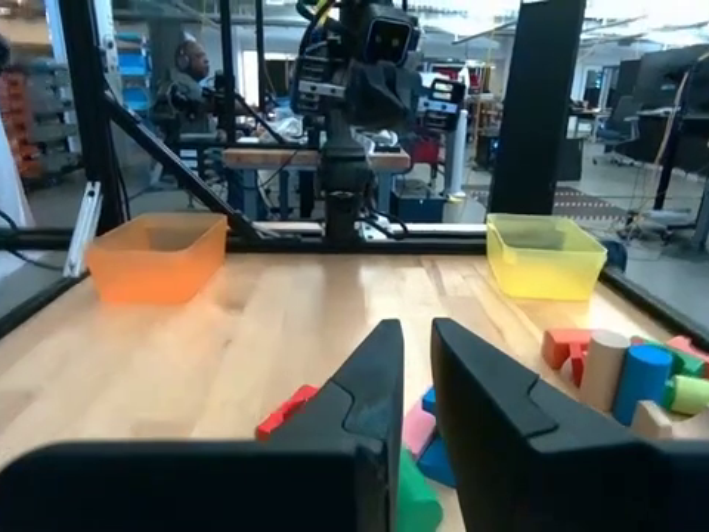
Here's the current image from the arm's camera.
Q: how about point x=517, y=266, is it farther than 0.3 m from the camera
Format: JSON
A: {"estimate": true}
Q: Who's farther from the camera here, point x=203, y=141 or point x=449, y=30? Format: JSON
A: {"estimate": "point x=449, y=30"}
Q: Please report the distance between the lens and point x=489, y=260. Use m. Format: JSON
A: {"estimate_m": 0.70}
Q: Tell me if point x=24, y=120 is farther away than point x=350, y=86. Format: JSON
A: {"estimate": true}
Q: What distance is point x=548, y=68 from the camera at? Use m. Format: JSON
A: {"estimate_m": 2.72}
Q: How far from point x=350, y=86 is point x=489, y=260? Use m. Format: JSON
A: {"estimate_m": 0.34}
